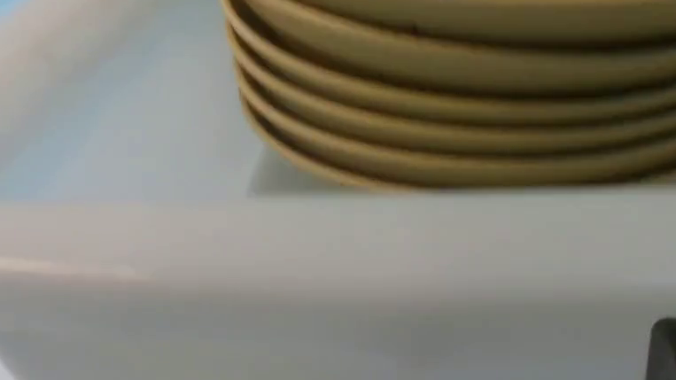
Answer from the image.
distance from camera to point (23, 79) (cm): 24.9
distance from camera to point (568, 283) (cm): 13.5
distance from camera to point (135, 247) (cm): 15.9
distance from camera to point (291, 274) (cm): 14.7
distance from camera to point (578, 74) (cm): 22.1
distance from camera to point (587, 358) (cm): 13.8
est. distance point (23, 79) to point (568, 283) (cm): 18.2
